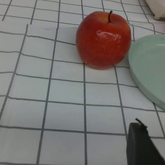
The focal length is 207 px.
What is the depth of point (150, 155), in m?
0.085
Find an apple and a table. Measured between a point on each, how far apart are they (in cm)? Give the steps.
Apple: at (103, 40), depth: about 26.1 cm
Table: at (47, 103), depth: about 24.9 cm
Gap in the image plane: about 10.5 cm
Depth gap = 26.1 - 24.9 = 1.2 cm
Distance = sqrt(gap in the image plane^2 + depth gap^2) = sqrt(10.5^2 + 1.2^2) = 10.6 cm
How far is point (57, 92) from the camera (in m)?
0.263
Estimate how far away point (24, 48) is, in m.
0.311
